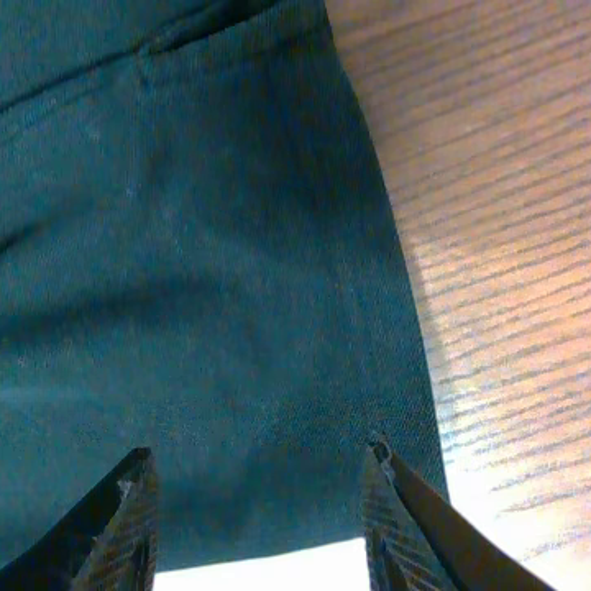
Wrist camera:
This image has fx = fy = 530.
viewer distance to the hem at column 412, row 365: 156 millimeters
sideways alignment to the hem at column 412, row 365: 46 millimeters right
